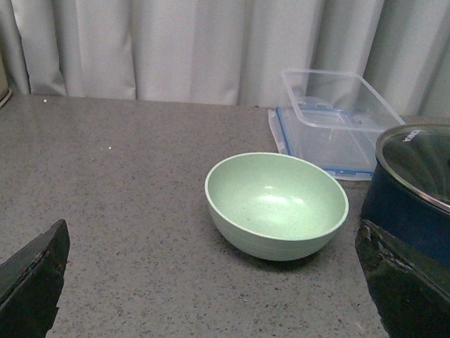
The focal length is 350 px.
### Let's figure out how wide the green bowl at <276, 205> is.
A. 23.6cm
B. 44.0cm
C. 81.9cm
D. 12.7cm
D

